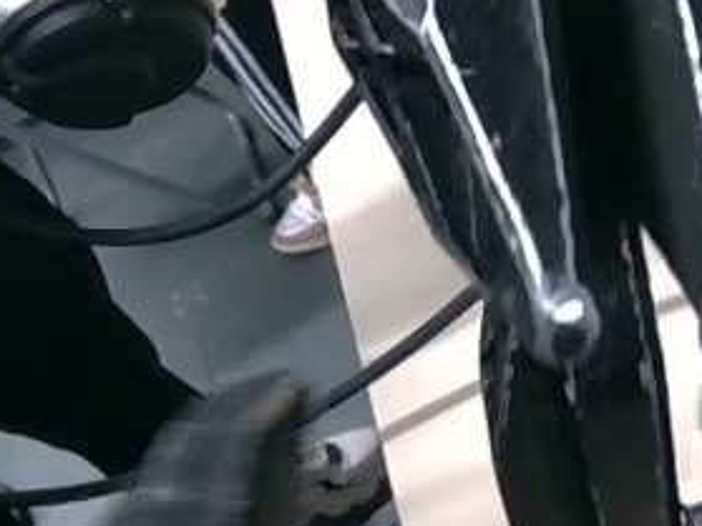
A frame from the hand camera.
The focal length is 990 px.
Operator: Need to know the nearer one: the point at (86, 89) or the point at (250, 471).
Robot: the point at (250, 471)
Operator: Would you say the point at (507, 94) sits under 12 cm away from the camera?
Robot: yes
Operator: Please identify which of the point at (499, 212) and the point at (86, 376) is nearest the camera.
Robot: the point at (499, 212)
